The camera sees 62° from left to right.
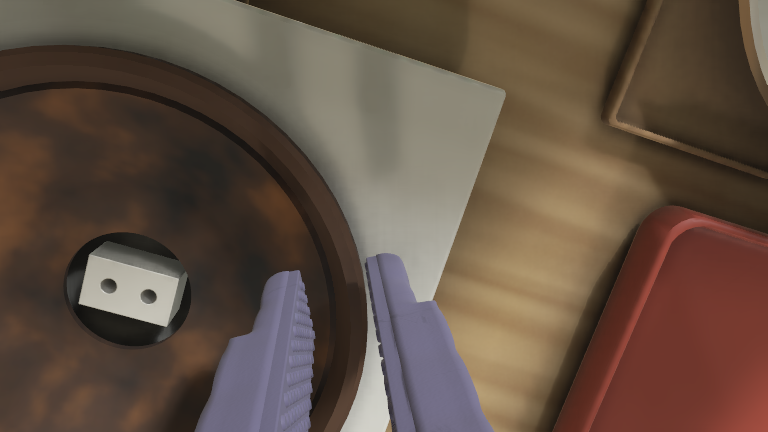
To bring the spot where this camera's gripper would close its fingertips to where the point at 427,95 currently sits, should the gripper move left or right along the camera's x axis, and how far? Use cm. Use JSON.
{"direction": "right", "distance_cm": 2.9}

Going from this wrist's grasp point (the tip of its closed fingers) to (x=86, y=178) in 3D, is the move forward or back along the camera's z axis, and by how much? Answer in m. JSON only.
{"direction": "forward", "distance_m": 0.032}

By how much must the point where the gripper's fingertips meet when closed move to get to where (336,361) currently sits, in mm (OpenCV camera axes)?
(-3, 27, 26)

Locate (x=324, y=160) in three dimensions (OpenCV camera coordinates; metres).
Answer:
(-0.020, -0.019, 0.216)

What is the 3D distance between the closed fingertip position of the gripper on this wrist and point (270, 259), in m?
0.044

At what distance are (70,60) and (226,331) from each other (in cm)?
11.9

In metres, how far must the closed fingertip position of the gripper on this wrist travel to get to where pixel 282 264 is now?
0.039

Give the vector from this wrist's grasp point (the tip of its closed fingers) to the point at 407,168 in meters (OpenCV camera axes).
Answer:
(0.023, -0.043, 0.012)

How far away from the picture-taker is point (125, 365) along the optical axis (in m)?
0.261

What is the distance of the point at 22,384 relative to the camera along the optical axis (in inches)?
9.92

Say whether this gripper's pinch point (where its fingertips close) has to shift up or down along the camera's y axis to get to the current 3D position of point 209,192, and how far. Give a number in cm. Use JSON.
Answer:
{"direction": "up", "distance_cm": 3.5}

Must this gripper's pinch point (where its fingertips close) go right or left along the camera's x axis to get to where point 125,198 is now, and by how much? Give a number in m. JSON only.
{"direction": "left", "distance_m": 0.085}

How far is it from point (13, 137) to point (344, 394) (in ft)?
0.478

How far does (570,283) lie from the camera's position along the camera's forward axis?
12.19 inches

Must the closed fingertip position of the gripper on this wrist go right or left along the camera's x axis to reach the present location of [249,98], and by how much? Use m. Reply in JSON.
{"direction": "left", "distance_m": 0.030}

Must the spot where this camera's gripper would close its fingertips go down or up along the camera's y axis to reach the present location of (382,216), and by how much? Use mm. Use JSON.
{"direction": "up", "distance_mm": 26}

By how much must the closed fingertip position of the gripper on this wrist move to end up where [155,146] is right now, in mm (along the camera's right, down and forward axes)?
(-66, -51, 18)

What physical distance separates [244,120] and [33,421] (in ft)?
0.505

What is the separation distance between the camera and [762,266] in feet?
1.011

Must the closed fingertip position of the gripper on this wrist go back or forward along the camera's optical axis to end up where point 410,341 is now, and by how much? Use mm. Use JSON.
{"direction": "back", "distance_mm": 67}
